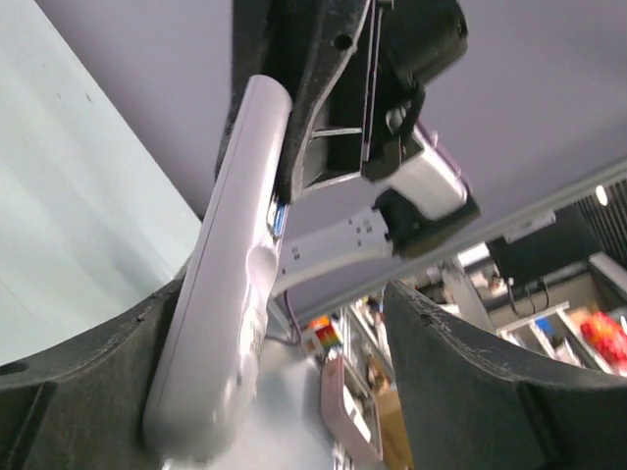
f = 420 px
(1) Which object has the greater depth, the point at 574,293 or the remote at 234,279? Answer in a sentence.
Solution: Of the point at 574,293 and the remote at 234,279, the camera is farther from the point at 574,293.
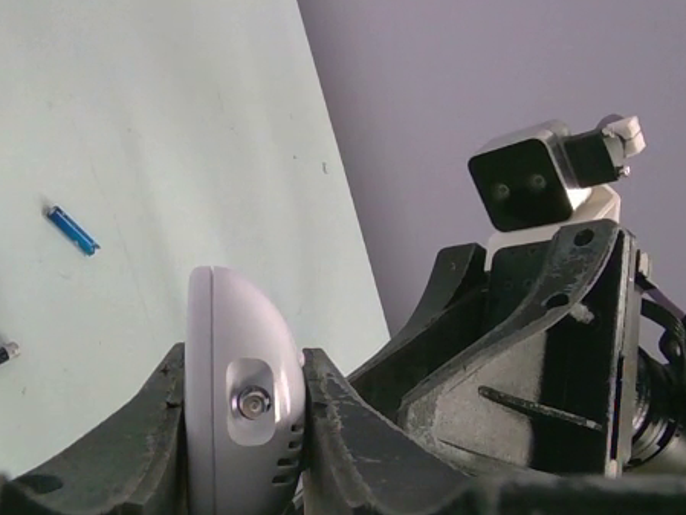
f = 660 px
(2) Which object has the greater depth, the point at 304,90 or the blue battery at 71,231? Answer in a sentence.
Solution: Of the point at 304,90 and the blue battery at 71,231, the camera is farther from the point at 304,90.
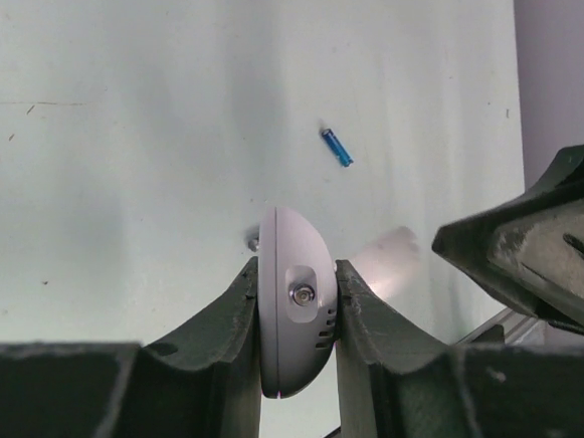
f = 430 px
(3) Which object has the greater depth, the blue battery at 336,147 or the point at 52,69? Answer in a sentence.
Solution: Of the blue battery at 336,147 and the point at 52,69, the camera is farther from the blue battery at 336,147.
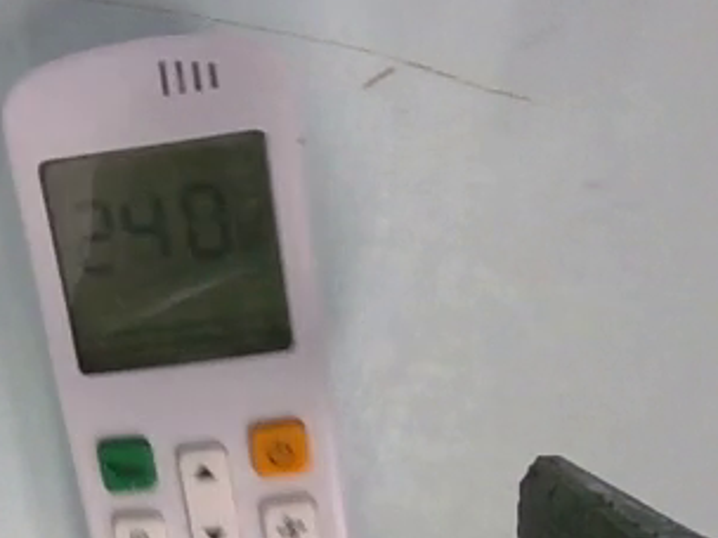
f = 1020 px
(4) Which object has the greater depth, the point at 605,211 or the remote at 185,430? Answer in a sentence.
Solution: Of the point at 605,211 and the remote at 185,430, the camera is farther from the point at 605,211.
